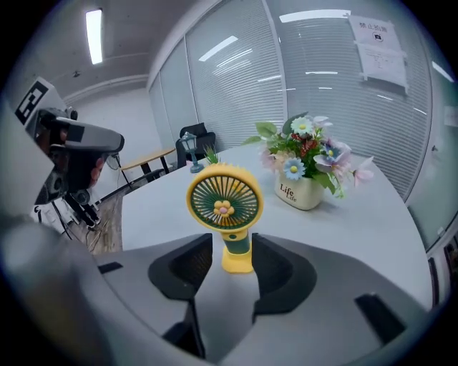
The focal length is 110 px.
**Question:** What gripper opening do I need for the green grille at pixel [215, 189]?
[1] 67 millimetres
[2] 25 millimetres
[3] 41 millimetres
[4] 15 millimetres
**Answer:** 1

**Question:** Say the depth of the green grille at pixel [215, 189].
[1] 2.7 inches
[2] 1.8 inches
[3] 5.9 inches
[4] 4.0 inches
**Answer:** 4

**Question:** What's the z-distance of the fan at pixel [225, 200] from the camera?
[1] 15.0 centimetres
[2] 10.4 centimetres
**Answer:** 2

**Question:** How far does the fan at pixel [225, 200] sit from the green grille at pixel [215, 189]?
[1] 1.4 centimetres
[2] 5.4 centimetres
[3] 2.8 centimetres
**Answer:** 1

